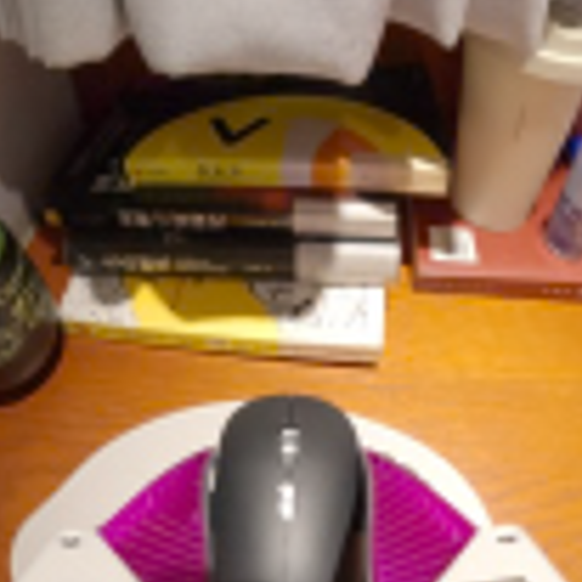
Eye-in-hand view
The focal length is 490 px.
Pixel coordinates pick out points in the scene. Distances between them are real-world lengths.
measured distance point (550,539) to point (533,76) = 26.3cm.
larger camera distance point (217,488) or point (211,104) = Point (211,104).
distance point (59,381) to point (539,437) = 31.0cm.
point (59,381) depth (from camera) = 30.1cm.
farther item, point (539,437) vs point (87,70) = Point (87,70).
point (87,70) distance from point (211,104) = 16.0cm.
